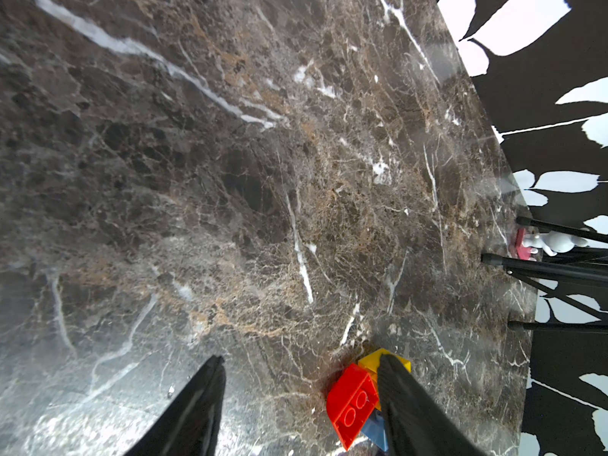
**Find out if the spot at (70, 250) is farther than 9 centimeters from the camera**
yes

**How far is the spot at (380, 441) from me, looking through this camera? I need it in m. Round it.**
0.23

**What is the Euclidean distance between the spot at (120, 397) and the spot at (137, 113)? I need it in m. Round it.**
0.14

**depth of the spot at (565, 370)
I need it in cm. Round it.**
65

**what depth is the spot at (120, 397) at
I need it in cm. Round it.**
13

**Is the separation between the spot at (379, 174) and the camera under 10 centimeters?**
no

